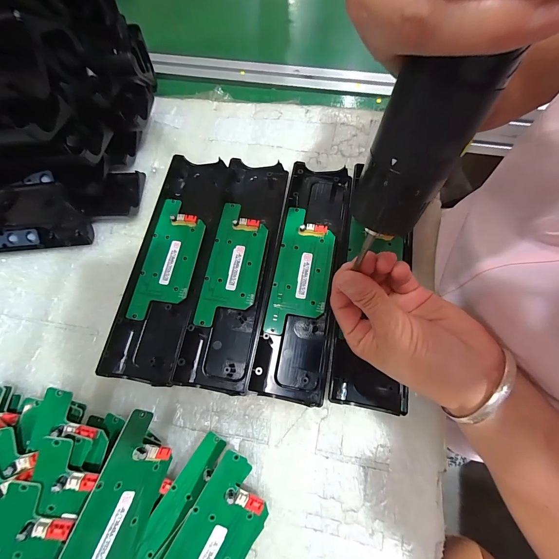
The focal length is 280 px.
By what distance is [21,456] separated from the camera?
0.196 metres

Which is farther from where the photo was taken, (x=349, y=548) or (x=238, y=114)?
(x=238, y=114)

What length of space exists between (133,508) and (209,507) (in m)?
0.053

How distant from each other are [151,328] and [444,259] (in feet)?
0.910

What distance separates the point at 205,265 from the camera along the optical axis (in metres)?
0.289

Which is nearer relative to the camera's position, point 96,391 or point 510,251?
point 510,251

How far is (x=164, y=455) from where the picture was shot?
214 millimetres

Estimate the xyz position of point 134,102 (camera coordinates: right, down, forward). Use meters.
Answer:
(-0.171, -0.209, 0.324)

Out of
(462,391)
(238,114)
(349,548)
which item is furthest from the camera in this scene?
(238,114)

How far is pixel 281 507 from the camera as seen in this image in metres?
0.224

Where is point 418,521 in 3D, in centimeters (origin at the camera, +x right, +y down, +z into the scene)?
(10.8, 18.9, 21.5)

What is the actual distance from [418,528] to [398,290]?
0.187 m

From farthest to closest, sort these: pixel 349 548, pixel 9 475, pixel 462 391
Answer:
pixel 349 548, pixel 9 475, pixel 462 391

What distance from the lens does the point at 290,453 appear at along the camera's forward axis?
23.7 centimetres

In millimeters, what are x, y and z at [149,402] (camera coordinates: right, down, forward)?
(-120, 114, 254)

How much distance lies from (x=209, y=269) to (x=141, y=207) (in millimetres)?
126

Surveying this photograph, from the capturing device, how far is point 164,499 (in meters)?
0.216

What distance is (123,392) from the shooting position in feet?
0.850

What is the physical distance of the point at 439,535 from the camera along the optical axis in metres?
0.217

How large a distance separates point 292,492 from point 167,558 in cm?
10.0

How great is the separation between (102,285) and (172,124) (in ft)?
0.745

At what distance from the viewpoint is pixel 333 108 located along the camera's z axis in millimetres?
361
